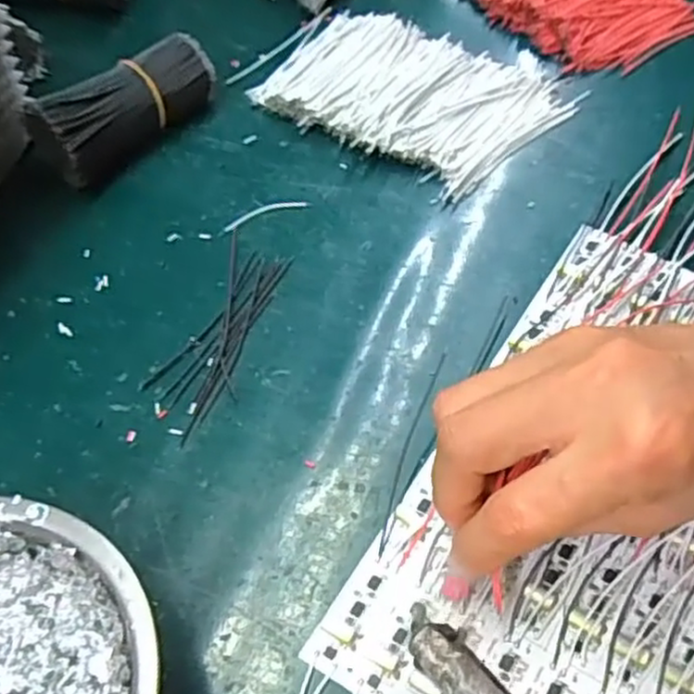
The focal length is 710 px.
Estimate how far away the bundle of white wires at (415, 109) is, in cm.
36.9
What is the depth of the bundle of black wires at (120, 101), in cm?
34.4
